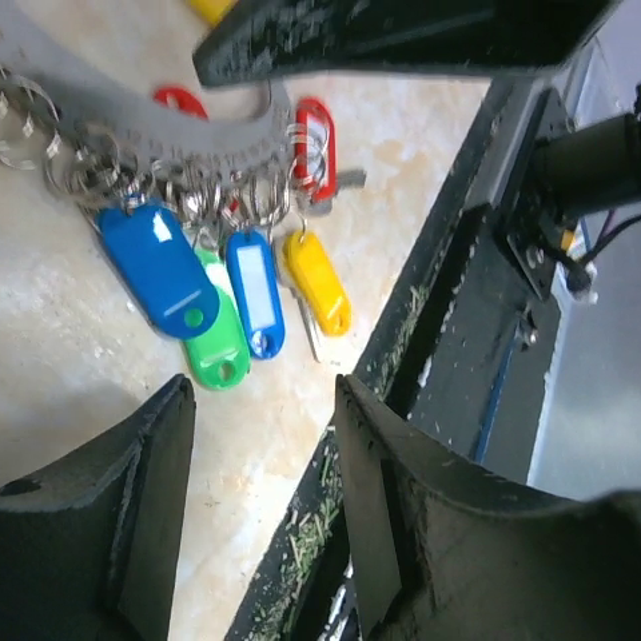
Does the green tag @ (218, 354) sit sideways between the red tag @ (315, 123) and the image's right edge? no
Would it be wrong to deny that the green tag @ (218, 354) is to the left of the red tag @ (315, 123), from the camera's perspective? yes
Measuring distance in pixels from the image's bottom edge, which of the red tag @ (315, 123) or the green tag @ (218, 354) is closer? the green tag
